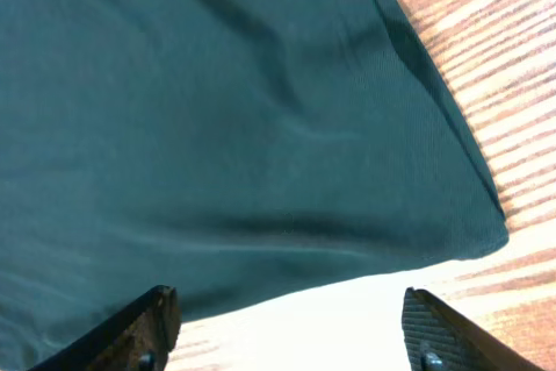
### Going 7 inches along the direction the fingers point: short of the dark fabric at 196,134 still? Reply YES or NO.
NO

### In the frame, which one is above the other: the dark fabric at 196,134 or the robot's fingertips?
The dark fabric at 196,134 appears above the robot's fingertips in the frame.

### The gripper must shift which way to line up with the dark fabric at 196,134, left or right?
Relative to the gripper, the dark fabric at 196,134 is on the left.

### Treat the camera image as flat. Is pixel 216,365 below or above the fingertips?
Pixel 216,365 appears below the fingertips in the camera image.

